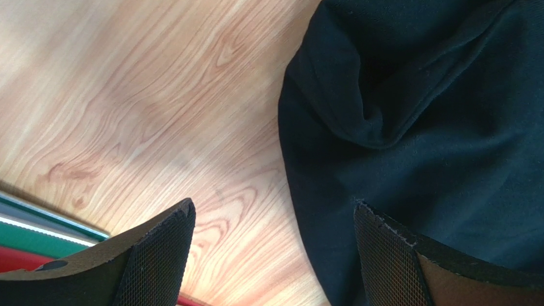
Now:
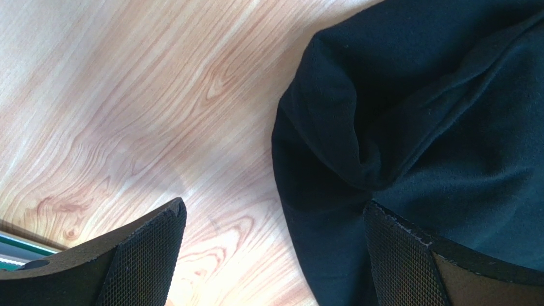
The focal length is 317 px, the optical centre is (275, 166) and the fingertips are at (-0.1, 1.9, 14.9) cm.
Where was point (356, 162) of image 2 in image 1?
[360, 118]
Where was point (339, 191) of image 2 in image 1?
[340, 157]
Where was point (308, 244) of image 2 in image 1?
[311, 213]
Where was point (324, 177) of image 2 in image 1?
[327, 144]
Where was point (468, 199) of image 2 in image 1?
[465, 165]
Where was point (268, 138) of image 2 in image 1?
[274, 106]
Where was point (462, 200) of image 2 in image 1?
[459, 166]
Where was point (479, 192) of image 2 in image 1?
[475, 157]
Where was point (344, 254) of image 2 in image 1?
[345, 225]
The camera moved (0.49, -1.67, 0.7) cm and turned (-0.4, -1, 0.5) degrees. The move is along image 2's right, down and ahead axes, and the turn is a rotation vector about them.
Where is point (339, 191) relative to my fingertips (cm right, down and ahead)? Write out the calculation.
Same point in image 1: (340, 157)
Lens distortion: small
Without the rotation = (340, 157) rotated by (0.4, 1, -0.5) degrees = (346, 154)
Parallax in y = 154 - 191 = -37 px
Pixels from centre = 154 - 166 = -12 px
Depth = (focal length * move down - pixels from centre * move ahead) / parallax = (317 * (-1.67) - (-12) * 0.7) / (-37) = (-529.39 - (-8.4)) / (-37) = -520.99 / (-37) = 14.1 cm
Right of the camera = (x - centre x) * depth / focal length = (339 - 275) * 14.1 / 317 = 2.8 cm
Down from the camera = (y - centre y) * depth / focal length = (191 - 166) * 14.1 / 317 = 1.1 cm
From the fingertips = (right, down, depth) - fingertips = (2.8, 1.1, 14.1) - (-0.1, 1.9, 14.9) = (2.9, -0.8, -0.8) cm
If I closed now, would that point be between the fingertips? maybe
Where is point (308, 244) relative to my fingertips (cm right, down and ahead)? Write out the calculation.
Same point in image 1: (311, 213)
Lens distortion: small
Without the rotation = (311, 213) rotated by (0.4, 1, -0.5) degrees = (317, 210)
Parallax in y = 210 - 244 = -34 px
Pixels from centre = 210 - 166 = 44 px
Depth = (focal length * move down - pixels from centre * move ahead) / parallax = (317 * (-1.67) - 44 * 0.7) / (-34) = (-529.39 - 30.8) / (-34) = -560.19 / (-34) = 16.5 cm
Right of the camera = (x - centre x) * depth / focal length = (308 - 275) * 16.5 / 317 = 1.7 cm
Down from the camera = (y - centre y) * depth / focal length = (244 - 166) * 16.5 / 317 = 4.1 cm
From the fingertips = (right, down, depth) - fingertips = (1.7, 4.1, 16.5) - (-0.1, 1.9, 14.9) = (1.8, 2.2, 1.6) cm
If I closed now, would that point be between the fingertips? no
